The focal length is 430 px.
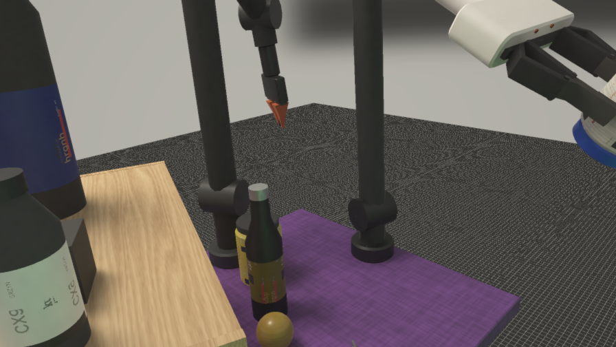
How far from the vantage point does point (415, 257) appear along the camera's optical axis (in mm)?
879

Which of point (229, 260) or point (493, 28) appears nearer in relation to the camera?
point (493, 28)

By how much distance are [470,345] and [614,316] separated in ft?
5.779

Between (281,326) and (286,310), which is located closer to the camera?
(281,326)

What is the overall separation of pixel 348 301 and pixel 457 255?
1.902 m

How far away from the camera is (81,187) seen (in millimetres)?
550

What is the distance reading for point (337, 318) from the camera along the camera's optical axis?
2.358 feet

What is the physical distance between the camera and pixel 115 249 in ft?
1.462

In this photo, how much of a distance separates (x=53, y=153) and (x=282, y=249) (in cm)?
35.0

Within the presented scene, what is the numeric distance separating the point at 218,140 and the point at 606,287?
7.231ft

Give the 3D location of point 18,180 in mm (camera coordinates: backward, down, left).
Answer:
(-271, 5, 181)

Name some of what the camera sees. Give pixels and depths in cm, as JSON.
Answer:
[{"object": "bottle", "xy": [265, 257], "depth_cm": 67.2}, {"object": "ball", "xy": [274, 330], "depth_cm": 62.9}]

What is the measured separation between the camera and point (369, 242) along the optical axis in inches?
34.24

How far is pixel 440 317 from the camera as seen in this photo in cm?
70.8

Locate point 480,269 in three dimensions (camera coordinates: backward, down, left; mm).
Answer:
(-2335, 516, -930)

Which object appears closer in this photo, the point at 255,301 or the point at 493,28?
the point at 493,28

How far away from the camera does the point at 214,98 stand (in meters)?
0.770

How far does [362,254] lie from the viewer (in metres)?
0.865
